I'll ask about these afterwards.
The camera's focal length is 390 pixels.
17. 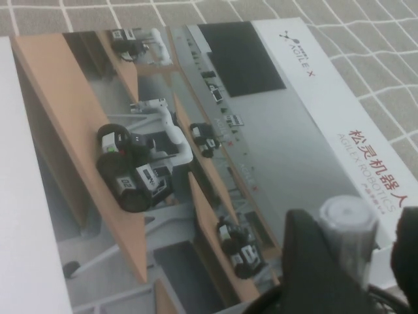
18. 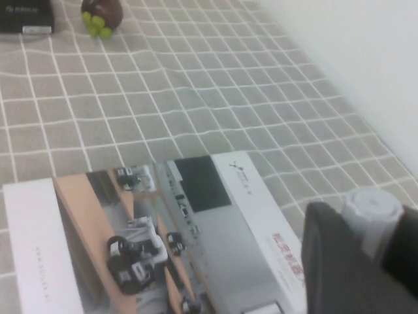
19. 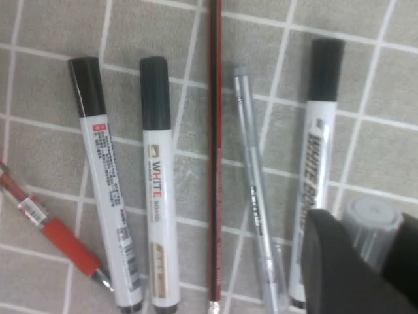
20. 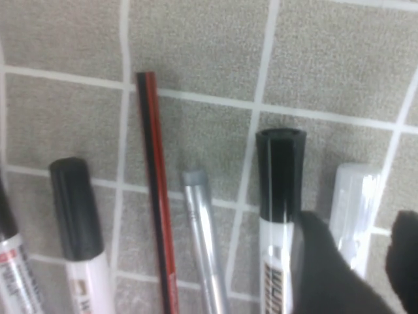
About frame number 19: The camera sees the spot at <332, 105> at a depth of 8.1 inches.
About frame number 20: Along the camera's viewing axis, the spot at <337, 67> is 5.3 inches out.
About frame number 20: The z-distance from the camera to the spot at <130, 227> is 6.5 inches.
